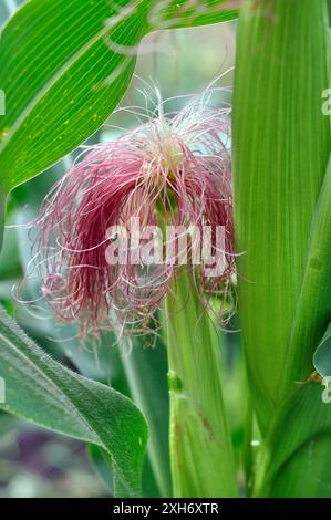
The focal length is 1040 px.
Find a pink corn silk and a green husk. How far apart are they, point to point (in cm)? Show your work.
Pink corn silk: pixel (125, 194), depth ≈ 56.6 cm
Green husk: pixel (196, 399), depth ≈ 58.1 cm
Difference across the image ≈ 12.1 cm
Depth difference = 58.1 - 56.6 = 1.5 cm
Total distance = √(difference across the image² + depth difference²) = √(12.1² + 1.5²) = 12.2 cm
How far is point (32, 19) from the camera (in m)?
0.476
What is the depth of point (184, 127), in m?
0.579
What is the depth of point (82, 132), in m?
0.519
